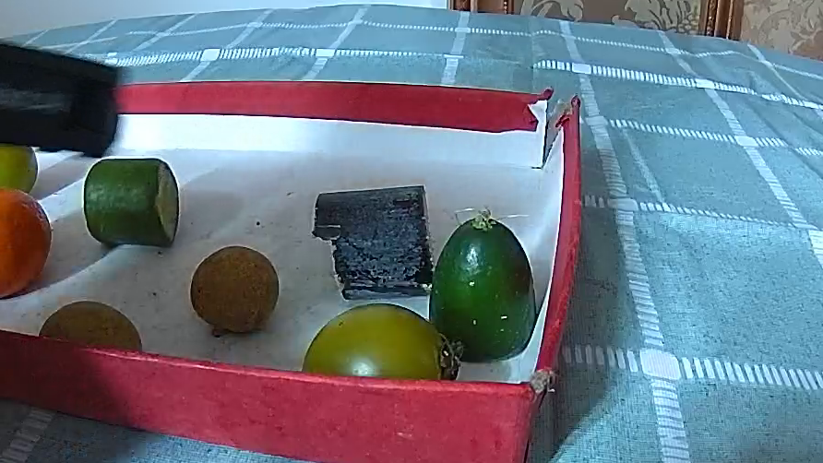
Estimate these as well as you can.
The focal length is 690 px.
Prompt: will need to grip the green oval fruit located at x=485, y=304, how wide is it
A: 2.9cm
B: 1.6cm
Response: A

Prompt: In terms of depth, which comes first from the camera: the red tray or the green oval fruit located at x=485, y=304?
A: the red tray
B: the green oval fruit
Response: A

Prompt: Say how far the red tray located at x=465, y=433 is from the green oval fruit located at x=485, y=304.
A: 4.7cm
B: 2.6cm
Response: A

